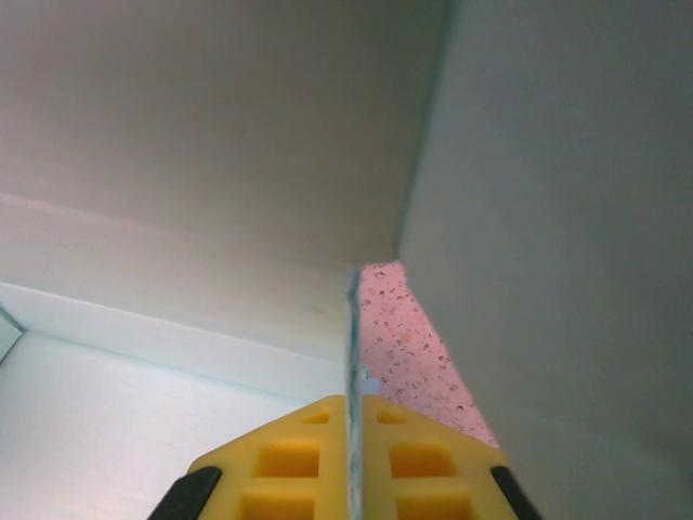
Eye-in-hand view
- front-most of the spot at pixel (441, 337), the spot at pixel (314, 458): the spot at pixel (314, 458)
- front-most of the spot at pixel (220, 456), the spot at pixel (110, 387): the spot at pixel (220, 456)
- front-most of the spot at pixel (413, 315), the spot at pixel (182, 345): the spot at pixel (182, 345)
- lens-to-spot at pixel (174, 428) distance: 16.1 centimetres
- 3D distance between the spot at pixel (441, 337) and the spot at pixel (174, 428): 11.3 centimetres
- point-to-point distance the spot at pixel (220, 456)–the spot at pixel (182, 345): 9.7 centimetres
